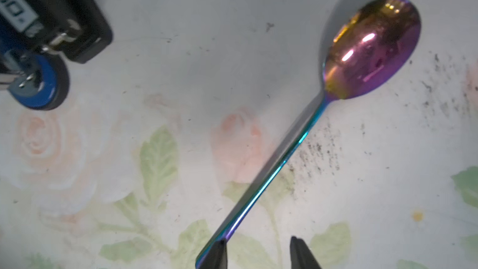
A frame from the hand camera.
left or right from the fingertips to the iridescent spoon at (371, 48) - right
Own-frame vertical end effector shift toward the iridescent spoon at (371, 48) - up
fingers to the iridescent spoon at (371, 48) forward along the approach axis - 2.1 inches
